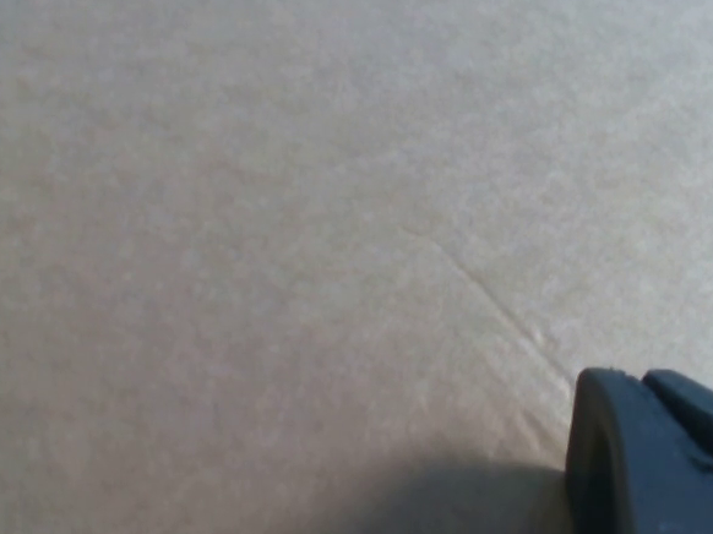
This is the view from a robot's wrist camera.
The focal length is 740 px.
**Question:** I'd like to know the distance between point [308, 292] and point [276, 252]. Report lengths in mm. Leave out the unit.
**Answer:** 10

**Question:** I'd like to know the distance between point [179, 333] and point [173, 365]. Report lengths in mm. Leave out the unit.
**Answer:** 6

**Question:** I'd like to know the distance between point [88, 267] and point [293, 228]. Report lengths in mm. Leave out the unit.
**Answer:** 38

